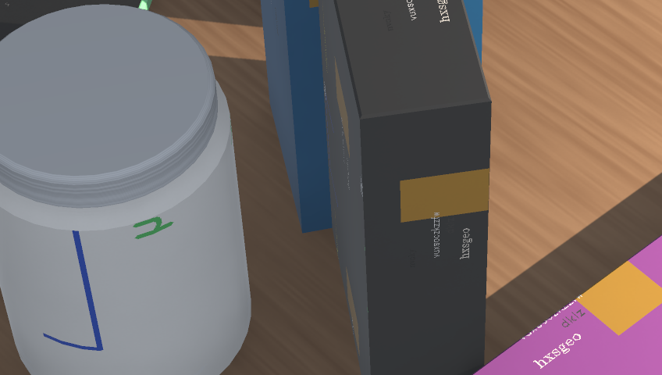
1. distance from the point at column 15, row 288 to the jar at column 118, row 198?
6.9 cm
2. From where this photo was taken, how far away is the jar at column 118, row 198?
63.4 cm
3. Say which is nearer to the lens: the point at column 578, row 218 or the point at column 481, row 160.
the point at column 481, row 160
4. How far is the point at column 194, row 316 from where the picture was taken?
68.8 cm
5. Check: the point at column 4, row 310 nearer than 200 cm to camera?
yes
6. Find the real distance, not the image one, between the point at column 4, row 310 and the point at column 194, row 316.
9.9 cm
7. Kindly provide the distance between the point at column 201, row 303 and the point at column 102, row 223.
6.3 cm
8. How far away does the point at column 15, row 288 sit from the point where this was shot?
68.2 cm
